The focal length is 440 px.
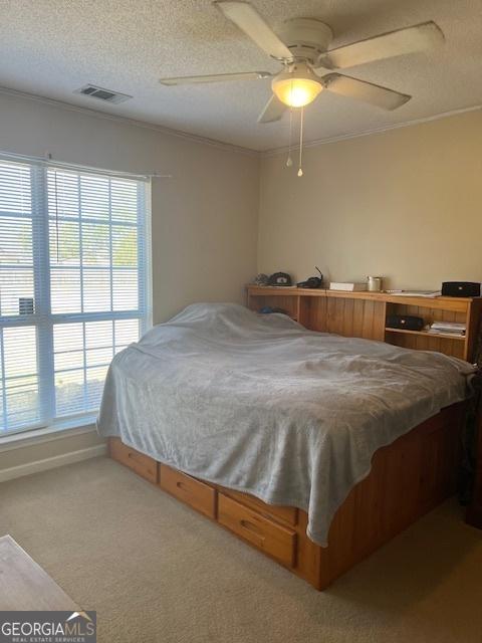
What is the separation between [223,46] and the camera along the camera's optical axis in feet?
7.20

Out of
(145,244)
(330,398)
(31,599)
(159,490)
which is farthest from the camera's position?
(145,244)

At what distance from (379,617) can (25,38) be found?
307 cm

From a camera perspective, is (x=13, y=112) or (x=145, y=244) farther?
(x=145, y=244)

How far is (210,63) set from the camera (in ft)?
7.84

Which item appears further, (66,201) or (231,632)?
(66,201)

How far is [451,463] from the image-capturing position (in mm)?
2811

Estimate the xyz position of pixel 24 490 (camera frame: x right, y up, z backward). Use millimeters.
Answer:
(-1377, -1077, -2828)

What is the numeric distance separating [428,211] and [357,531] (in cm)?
229

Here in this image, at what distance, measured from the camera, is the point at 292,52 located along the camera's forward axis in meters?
1.96

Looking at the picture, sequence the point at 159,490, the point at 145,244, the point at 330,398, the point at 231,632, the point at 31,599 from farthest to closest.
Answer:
1. the point at 145,244
2. the point at 159,490
3. the point at 330,398
4. the point at 231,632
5. the point at 31,599

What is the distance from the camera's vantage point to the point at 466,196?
3.06 m

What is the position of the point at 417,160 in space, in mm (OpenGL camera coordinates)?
(1305, 1193, -3289)

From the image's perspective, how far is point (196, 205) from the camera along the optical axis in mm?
3875

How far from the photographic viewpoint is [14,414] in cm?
306

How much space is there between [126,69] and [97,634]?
2.73m

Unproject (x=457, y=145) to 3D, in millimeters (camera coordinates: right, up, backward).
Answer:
(1498, 1220, -3076)

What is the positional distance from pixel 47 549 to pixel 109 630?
69 centimetres

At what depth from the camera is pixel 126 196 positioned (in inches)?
136

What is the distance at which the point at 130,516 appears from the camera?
8.35 ft

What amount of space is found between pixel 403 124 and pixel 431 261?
3.47ft

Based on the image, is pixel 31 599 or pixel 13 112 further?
pixel 13 112

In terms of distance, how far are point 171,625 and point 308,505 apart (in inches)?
28.4
